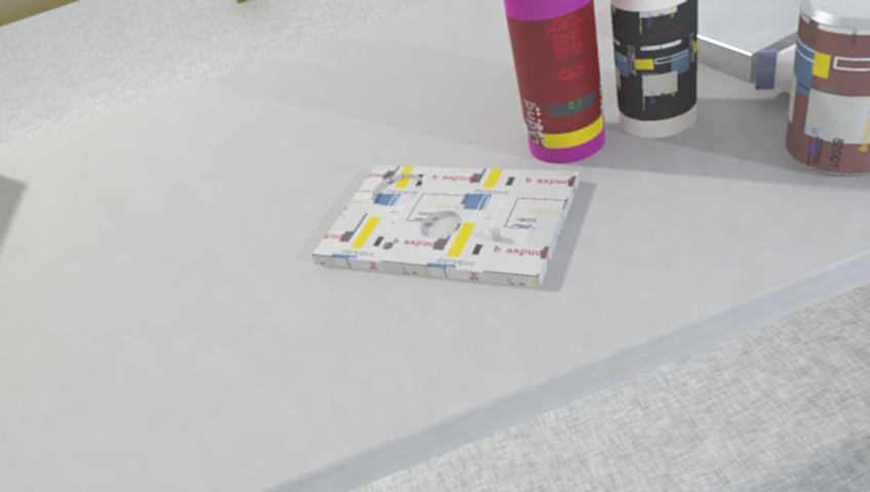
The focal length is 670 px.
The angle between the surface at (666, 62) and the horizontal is 90°.
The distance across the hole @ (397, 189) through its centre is 4.3 centimetres.
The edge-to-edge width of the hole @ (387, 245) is 0.9 centimetres.
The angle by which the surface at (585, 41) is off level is 90°.
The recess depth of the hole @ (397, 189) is 0.4 centimetres.
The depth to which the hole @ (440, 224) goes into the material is 0.4 centimetres.
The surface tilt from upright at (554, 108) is 0°.
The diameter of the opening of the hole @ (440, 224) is 3.2 centimetres.
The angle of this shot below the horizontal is 39°.
